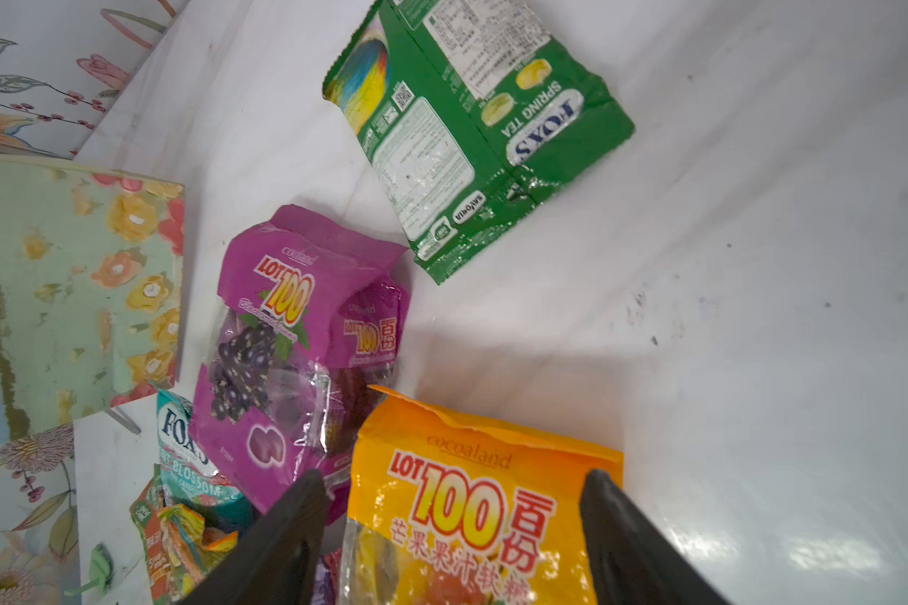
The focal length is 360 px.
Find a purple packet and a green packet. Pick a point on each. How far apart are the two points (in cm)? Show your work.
Purple packet: pixel (309, 330), depth ≈ 20.7 cm
Green packet: pixel (479, 117), depth ≈ 19.5 cm
Offset in the image plane ≈ 14.4 cm
Depth offset = 20.7 - 19.5 = 1.2 cm
Straight-line distance = sqrt(offset in the image plane^2 + depth offset^2) = sqrt(14.4^2 + 1.2^2) = 14.4 cm
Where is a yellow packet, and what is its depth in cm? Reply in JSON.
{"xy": [465, 542], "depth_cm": 15.7}
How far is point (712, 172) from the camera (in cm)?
16.1
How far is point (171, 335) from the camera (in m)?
0.38
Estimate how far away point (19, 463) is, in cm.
57.1
